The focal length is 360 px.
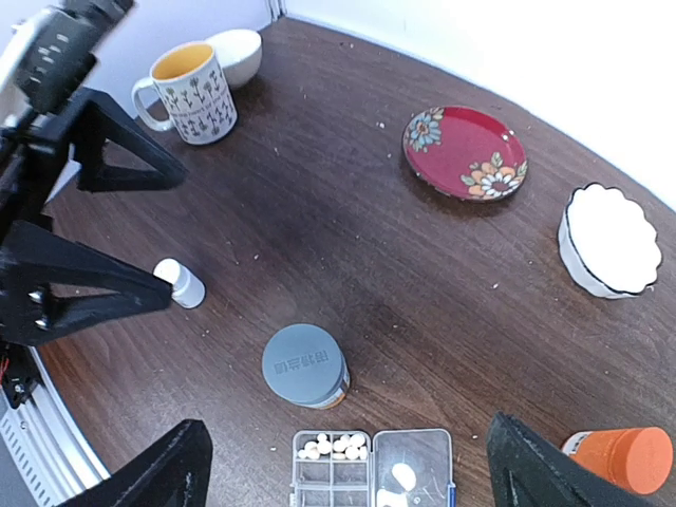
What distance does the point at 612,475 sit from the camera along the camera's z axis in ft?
0.579

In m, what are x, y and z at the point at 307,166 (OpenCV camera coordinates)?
(-0.043, -0.102, 0.427)

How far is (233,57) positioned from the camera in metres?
0.471

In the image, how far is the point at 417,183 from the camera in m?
0.408

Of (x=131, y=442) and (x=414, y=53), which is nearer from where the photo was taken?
(x=131, y=442)

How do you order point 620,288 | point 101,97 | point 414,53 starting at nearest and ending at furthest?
point 101,97 < point 620,288 < point 414,53

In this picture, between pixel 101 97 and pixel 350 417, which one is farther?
pixel 350 417

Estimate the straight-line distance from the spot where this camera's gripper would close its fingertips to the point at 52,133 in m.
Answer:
0.178

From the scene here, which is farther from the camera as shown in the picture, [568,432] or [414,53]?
[414,53]

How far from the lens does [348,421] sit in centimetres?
29.4

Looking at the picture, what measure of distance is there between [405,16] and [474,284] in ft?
1.494

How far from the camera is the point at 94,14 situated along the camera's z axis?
0.261 feet

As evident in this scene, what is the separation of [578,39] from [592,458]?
484 millimetres

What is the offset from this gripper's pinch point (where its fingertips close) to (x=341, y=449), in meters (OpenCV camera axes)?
(-0.003, 0.116, 0.184)

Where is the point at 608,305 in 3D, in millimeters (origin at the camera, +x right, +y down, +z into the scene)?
(299, 62, 324)

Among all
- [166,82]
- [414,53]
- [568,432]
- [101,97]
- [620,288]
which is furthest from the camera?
[414,53]

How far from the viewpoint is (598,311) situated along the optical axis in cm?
32.2

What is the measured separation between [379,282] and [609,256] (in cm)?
27.8

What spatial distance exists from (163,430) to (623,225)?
557 millimetres

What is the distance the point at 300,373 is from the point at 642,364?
371 mm

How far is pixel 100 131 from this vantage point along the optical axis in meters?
0.166

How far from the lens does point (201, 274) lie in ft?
1.207

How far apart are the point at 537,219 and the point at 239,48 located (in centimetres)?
49.0

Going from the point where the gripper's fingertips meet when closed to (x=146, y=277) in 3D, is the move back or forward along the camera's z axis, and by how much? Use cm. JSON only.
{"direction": "forward", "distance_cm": 4.4}

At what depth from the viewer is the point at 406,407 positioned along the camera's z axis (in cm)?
29.8

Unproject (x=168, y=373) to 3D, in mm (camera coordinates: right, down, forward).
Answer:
(-177, 124, 319)

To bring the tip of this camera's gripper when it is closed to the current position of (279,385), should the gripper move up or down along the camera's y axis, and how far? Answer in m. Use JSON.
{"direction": "down", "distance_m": 0.029}
